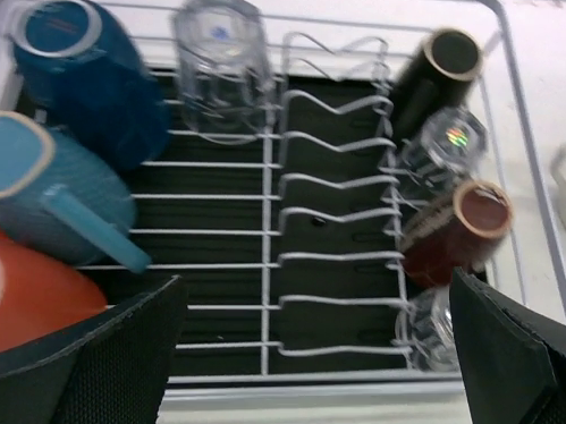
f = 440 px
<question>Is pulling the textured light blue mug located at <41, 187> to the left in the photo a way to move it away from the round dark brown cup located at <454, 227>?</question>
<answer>yes</answer>
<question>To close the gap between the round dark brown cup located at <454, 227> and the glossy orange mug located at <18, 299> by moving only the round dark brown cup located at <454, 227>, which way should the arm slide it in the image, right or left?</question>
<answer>left</answer>
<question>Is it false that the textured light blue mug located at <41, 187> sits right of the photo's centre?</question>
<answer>yes</answer>
